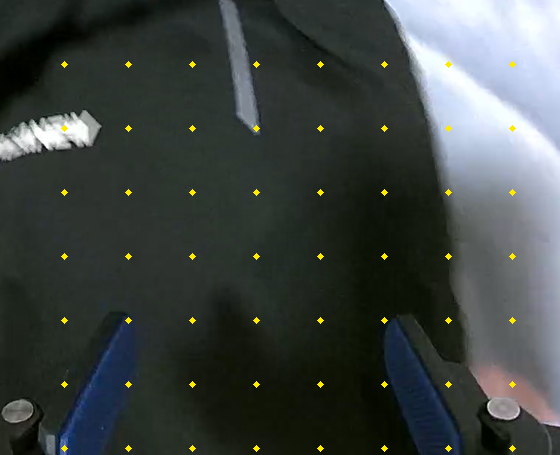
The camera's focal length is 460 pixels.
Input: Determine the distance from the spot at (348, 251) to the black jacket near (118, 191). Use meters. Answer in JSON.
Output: {"estimate_m": 0.106}
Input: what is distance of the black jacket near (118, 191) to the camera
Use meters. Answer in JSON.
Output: {"estimate_m": 0.200}
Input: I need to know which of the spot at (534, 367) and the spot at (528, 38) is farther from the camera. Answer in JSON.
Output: {"estimate": "spot at (528, 38)"}
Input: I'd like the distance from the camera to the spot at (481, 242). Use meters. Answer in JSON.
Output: {"estimate_m": 0.177}
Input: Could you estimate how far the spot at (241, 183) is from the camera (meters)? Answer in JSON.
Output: {"estimate_m": 0.190}
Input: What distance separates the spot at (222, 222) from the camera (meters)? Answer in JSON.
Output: {"estimate_m": 0.188}
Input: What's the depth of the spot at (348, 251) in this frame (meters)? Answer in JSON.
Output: {"estimate_m": 0.173}
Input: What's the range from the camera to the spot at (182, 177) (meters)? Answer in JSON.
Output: {"estimate_m": 0.196}
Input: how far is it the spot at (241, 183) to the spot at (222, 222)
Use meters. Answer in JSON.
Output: {"estimate_m": 0.018}
